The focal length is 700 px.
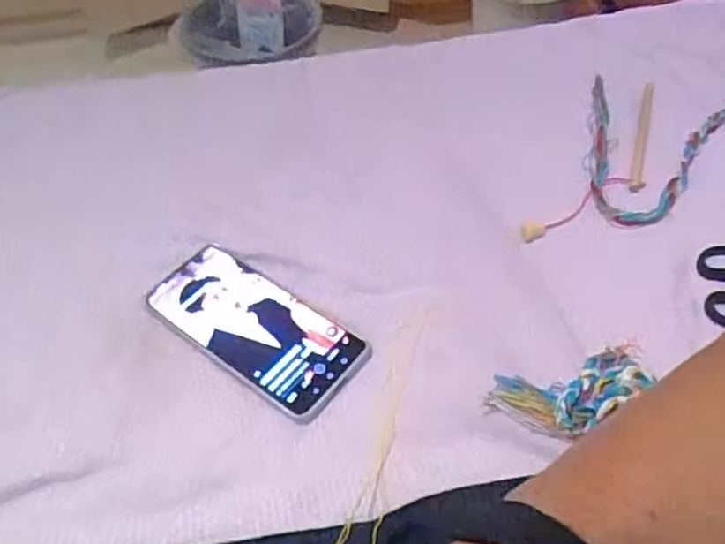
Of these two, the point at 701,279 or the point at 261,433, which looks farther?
the point at 701,279

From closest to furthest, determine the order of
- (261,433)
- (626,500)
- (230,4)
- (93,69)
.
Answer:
(626,500), (261,433), (230,4), (93,69)

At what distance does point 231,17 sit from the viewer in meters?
1.30

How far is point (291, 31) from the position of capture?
1.25m

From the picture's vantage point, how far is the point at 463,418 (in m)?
0.46

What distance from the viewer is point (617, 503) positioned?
26.0cm

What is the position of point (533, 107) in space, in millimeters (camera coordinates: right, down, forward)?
(180, -174, 741)

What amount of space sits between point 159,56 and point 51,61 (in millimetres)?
288

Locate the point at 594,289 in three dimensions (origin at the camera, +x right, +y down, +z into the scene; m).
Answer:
(0.178, 0.013, 0.538)

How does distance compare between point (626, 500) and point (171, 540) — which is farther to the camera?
point (171, 540)

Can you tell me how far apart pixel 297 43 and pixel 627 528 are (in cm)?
113.1

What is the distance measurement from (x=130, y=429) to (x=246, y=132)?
41.2cm

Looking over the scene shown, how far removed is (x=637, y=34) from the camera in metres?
0.78

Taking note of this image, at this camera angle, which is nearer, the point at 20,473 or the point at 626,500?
the point at 626,500

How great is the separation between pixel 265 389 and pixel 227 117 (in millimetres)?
396

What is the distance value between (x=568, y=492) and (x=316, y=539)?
18.7 centimetres

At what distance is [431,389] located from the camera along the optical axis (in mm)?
481

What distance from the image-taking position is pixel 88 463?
44.2 centimetres

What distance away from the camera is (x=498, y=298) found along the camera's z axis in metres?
0.54

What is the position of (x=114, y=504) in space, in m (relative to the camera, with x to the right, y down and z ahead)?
(-0.149, 0.140, 0.422)

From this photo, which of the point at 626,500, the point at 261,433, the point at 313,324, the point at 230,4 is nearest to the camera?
the point at 626,500

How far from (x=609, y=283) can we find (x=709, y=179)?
14.2 cm

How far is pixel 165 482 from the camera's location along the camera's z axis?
1.413ft
